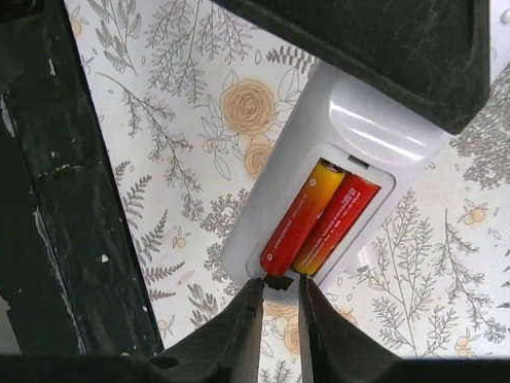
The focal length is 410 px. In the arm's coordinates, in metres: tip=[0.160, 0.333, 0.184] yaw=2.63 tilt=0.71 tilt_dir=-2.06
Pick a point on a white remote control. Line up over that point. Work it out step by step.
White remote control: pixel (367, 128)
Where the gripper would land: (280, 287)
Offset right in the picture: about 0.025 m
Offset up in the picture: about 0.053 m
Picture right, in the arm's axes = (cos(yaw), sin(yaw)) = (cos(2.63), sin(2.63)) = (-0.872, 0.490)
Picture up, in the arm's axes = (-sin(yaw), cos(yaw)) = (-0.490, -0.872)
Move = offset right * picture right + offset up * picture up = 0.025 * (-0.872, 0.490) + 0.053 * (-0.490, -0.872) = (-0.048, -0.034) m
Target = tip + move = (0.160, 0.333) + (-0.048, -0.034) = (0.112, 0.299) m
Distance to move = sqrt((-0.048)^2 + (-0.034)^2) = 0.059 m
Lined up already (within 0.02 m)? 0.059 >= 0.02, so no
